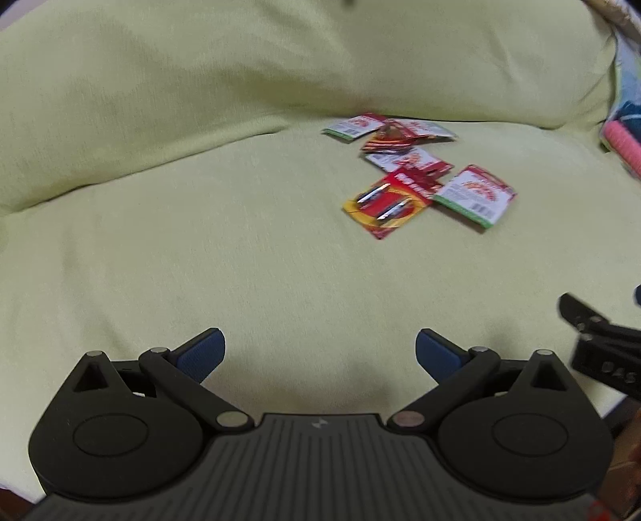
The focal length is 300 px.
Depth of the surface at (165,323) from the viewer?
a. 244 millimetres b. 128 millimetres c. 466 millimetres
a. 244 millimetres
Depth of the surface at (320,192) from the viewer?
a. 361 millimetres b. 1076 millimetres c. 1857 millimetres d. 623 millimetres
a. 361 millimetres
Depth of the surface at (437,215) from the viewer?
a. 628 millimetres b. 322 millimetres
b. 322 millimetres
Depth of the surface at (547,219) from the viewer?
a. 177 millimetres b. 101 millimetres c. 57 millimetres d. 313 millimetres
d. 313 millimetres
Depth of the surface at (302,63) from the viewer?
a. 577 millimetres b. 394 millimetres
b. 394 millimetres
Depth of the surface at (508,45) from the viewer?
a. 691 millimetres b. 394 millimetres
b. 394 millimetres
